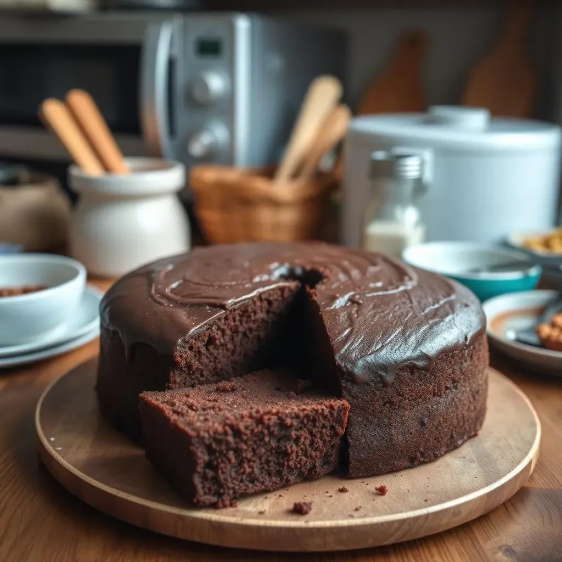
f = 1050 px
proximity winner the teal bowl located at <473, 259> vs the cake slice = The cake slice.
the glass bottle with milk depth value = 90.8 centimeters.
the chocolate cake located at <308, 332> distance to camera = 70.4 centimeters.
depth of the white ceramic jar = 93.2 centimeters.
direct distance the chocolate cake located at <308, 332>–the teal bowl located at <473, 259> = 23.6 centimeters.
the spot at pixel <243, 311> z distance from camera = 69.2 centimeters.
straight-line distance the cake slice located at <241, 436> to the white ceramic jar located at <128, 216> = 36.8 centimeters.
